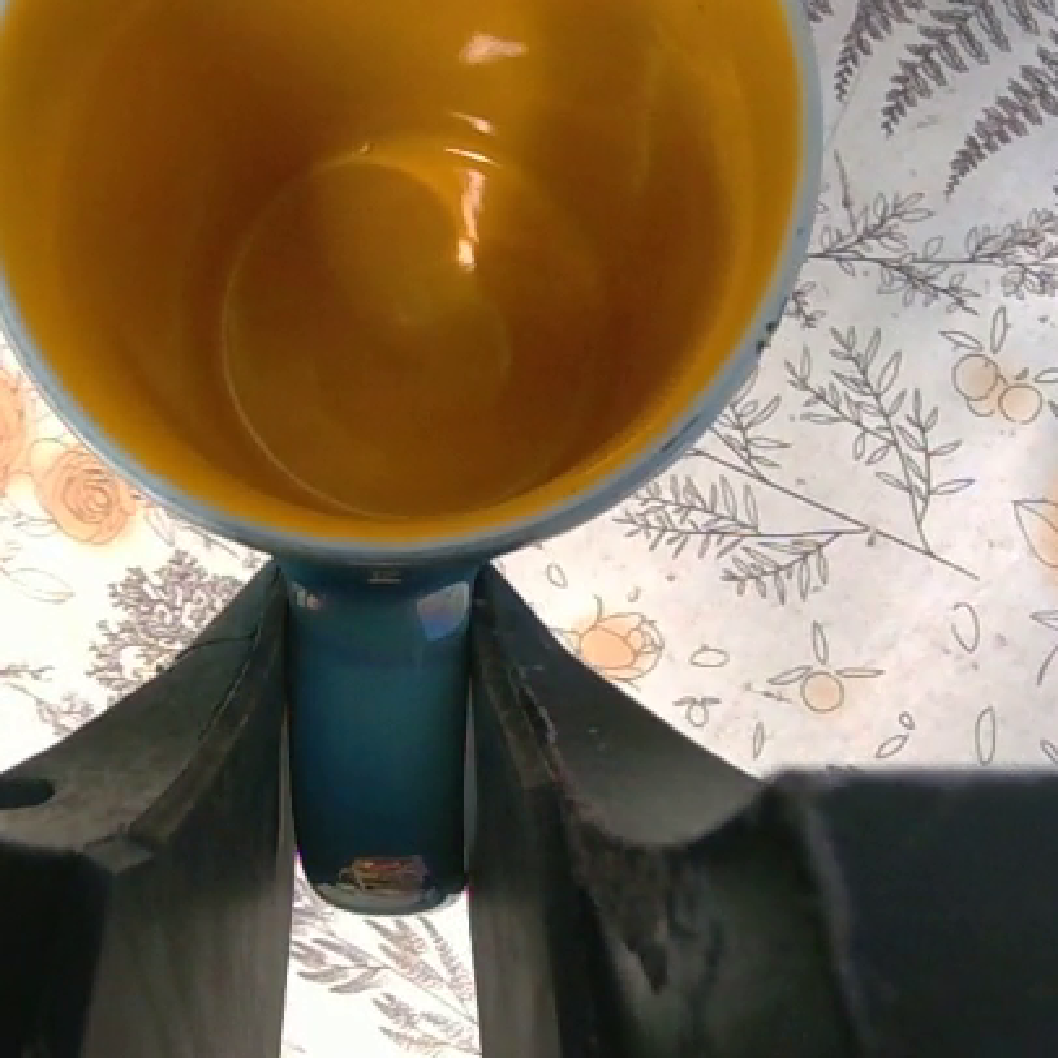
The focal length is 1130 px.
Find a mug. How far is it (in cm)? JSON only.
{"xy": [394, 108], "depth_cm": 15.6}
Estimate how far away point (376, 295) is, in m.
0.161
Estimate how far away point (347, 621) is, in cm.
12.0
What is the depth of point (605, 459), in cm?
10.4
